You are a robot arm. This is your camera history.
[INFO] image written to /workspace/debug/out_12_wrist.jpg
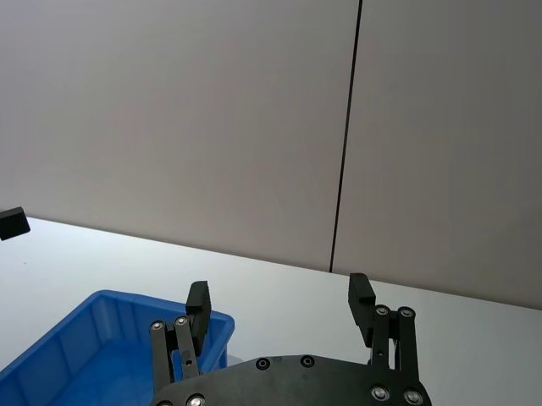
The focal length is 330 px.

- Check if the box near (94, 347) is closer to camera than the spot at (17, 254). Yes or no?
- yes
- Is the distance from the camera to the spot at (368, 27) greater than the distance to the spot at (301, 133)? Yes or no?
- no
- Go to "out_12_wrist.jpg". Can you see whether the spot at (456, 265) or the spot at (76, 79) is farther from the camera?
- the spot at (76, 79)
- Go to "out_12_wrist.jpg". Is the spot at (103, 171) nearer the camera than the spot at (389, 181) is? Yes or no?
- no
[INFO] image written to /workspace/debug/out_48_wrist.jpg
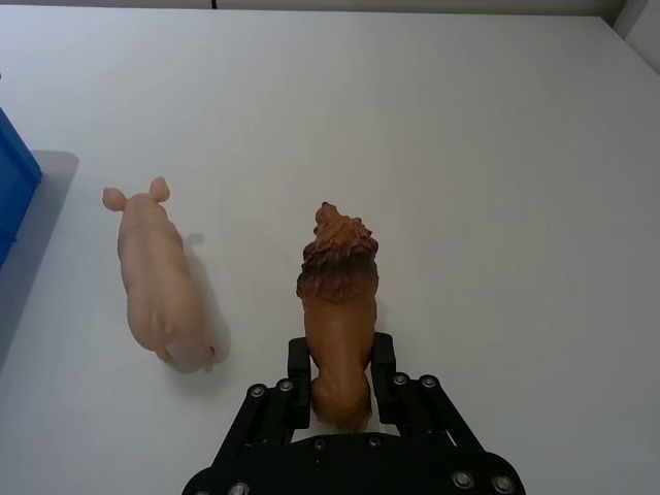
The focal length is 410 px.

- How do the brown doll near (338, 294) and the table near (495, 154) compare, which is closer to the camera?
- the brown doll
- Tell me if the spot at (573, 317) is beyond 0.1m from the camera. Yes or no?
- yes
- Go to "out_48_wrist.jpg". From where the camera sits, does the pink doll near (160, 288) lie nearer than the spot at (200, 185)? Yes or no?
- yes
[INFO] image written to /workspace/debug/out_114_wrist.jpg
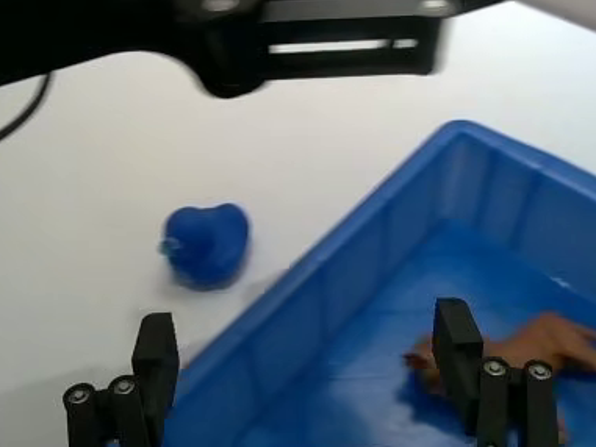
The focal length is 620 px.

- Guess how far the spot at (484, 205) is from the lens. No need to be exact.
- 0.34m
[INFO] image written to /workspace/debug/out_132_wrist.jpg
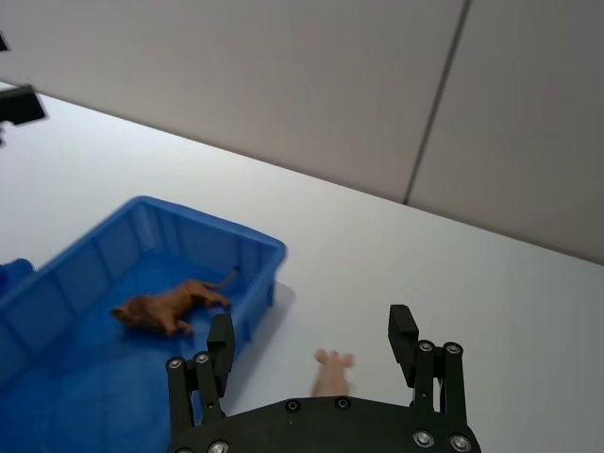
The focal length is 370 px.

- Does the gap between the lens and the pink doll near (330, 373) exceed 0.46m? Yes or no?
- no
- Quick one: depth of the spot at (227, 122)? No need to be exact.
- 0.61m
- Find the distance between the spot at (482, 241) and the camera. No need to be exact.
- 0.49m
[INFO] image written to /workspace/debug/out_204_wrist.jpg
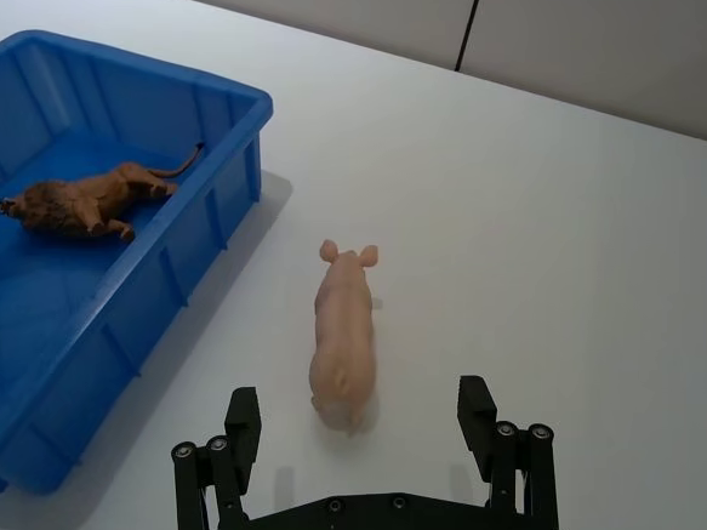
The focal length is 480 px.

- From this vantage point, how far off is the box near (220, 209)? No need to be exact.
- 0.27m
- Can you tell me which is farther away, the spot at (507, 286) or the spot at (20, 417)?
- the spot at (507, 286)
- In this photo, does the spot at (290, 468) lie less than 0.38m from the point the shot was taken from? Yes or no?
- yes
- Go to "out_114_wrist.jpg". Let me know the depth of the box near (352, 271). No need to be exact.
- 0.30m
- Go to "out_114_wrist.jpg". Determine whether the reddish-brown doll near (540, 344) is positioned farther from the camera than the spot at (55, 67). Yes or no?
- yes
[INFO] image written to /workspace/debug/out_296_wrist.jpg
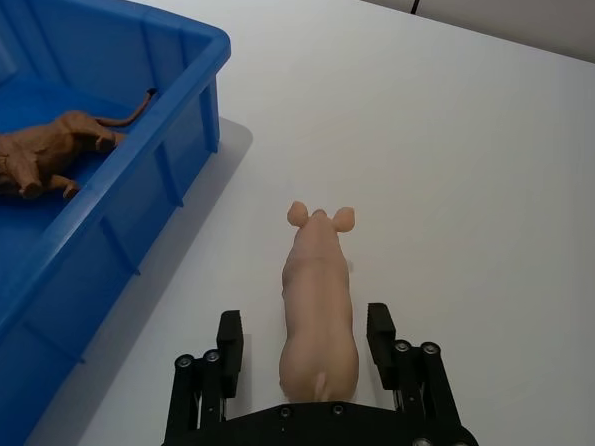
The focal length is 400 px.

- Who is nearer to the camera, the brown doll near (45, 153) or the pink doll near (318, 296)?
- the pink doll
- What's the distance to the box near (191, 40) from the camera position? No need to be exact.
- 0.21m
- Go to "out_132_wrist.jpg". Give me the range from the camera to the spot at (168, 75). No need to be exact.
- 0.60m
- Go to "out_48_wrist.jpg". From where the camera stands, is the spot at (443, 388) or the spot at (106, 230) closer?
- the spot at (443, 388)
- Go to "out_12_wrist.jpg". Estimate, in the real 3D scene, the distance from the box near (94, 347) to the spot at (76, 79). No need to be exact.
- 0.46m
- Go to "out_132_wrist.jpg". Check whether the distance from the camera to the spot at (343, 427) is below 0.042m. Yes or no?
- no
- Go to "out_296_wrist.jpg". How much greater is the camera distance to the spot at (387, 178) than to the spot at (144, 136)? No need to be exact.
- 0.10m
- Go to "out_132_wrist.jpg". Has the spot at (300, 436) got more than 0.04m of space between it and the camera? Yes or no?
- yes
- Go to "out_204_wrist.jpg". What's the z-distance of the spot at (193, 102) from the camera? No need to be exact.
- 0.30m
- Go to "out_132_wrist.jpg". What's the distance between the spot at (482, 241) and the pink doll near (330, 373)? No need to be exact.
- 0.31m
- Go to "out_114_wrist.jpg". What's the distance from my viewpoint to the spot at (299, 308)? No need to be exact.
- 0.28m
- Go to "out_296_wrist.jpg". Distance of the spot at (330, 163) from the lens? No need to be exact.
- 0.26m
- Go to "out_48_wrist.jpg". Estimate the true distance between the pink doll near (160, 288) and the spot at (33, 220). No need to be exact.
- 0.14m
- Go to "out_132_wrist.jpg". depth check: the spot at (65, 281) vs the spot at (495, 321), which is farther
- the spot at (495, 321)
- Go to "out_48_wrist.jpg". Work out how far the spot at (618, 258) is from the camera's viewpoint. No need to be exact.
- 0.25m
